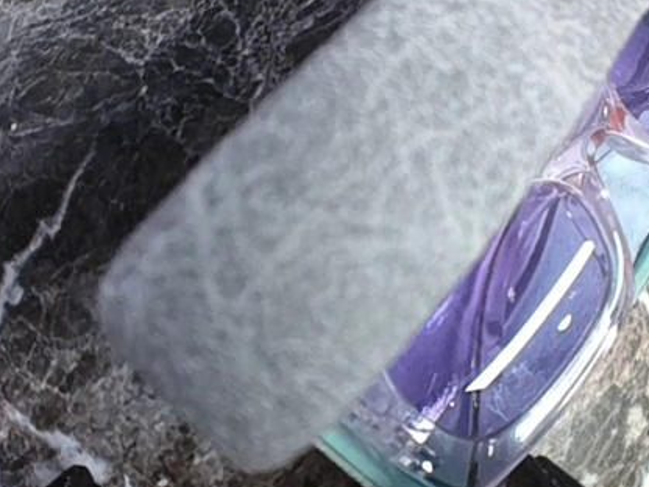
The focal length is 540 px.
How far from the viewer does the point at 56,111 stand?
112 mm

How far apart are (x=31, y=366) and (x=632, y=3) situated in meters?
0.12

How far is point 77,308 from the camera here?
107mm

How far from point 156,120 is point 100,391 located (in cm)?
6.1

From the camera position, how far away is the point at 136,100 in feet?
0.38

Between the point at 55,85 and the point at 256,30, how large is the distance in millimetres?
50

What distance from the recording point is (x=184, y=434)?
10.7 cm

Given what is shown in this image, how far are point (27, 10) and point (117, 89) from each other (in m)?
0.04

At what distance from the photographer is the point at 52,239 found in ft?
0.35

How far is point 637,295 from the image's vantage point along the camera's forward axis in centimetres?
11.7

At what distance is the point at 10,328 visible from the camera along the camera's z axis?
0.342ft

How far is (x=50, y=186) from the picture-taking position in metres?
0.11

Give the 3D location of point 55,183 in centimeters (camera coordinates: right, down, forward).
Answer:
(-6.0, -1.3, 11.0)

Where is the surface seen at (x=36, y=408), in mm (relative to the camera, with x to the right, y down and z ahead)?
(-63, 37, 103)

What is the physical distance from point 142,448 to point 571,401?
0.10 m

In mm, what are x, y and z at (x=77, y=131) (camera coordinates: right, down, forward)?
(-56, -25, 112)

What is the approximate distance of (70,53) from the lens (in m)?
0.11

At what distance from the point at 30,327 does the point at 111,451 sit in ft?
0.11
